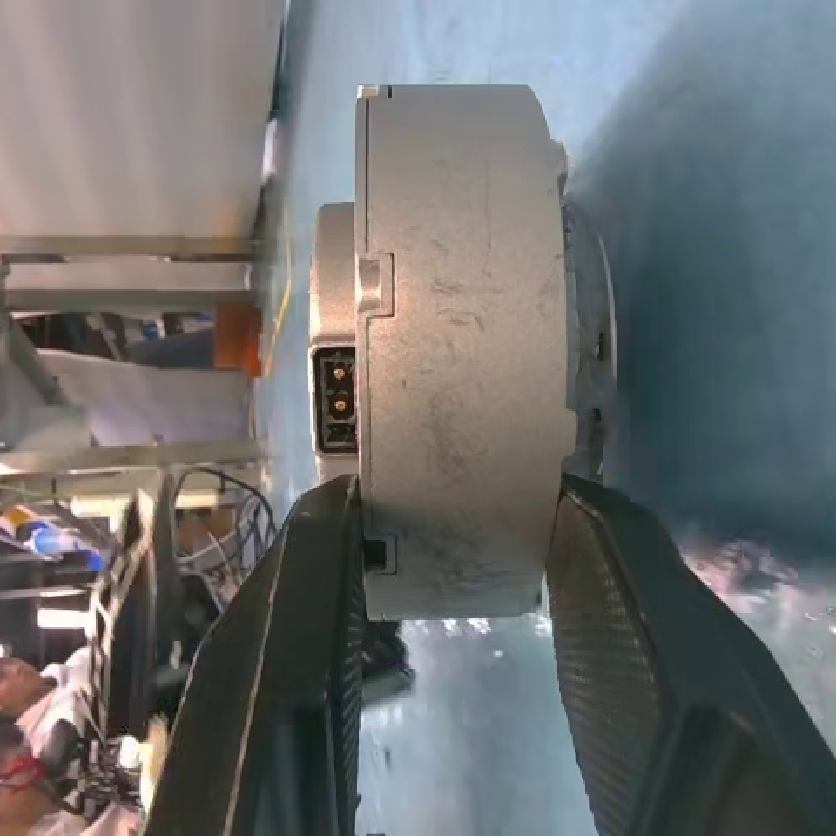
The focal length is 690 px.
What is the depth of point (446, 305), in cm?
8.5
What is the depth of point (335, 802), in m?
0.064
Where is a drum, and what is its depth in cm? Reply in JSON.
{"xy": [457, 350], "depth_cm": 8.5}
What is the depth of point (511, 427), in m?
0.085
